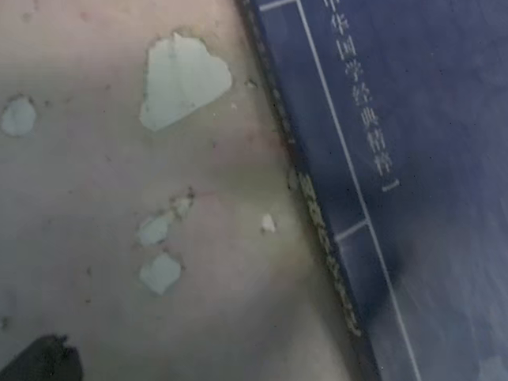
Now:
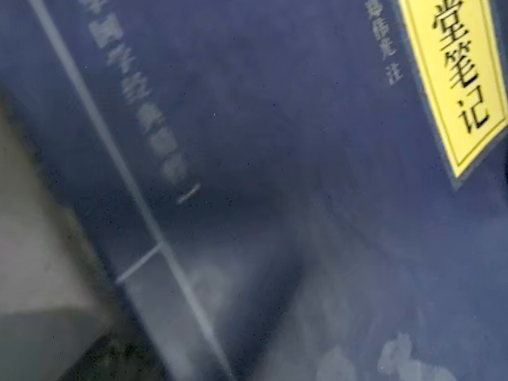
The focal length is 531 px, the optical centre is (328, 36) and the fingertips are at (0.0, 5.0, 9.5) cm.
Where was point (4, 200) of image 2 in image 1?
[232, 241]
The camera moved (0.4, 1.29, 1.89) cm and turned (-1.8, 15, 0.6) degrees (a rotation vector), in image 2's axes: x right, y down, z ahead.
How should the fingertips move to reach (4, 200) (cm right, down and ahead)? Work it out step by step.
Same point in image 1: (232, 241)
Lens distortion: small
Corrected for the turn = (232, 241) rotated by (1.8, -15, -0.6) degrees = (82, 241)
Disparity in x = 82 - 4 = 78 px
Pixels from centre = 82 - 328 = -246 px
Depth = (focal length × move right - pixels from centre × move ahead) / disparity = (531 × 0.4 - (-246) × 1.89) / 78 = (212.4 - (-464.94)) / 78 = 677.34 / 78 = 8.7 cm
Right of the camera ≈ -5.3 cm
Down from the camera ≈ 2.5 cm
Offset = (right, down, depth) - fingertips = (-5.3, 2.5, 8.7) - (0.0, 5.0, 9.5) = (-5.3, -2.5, -0.8) cm
Is that point where the fingertips would close? no
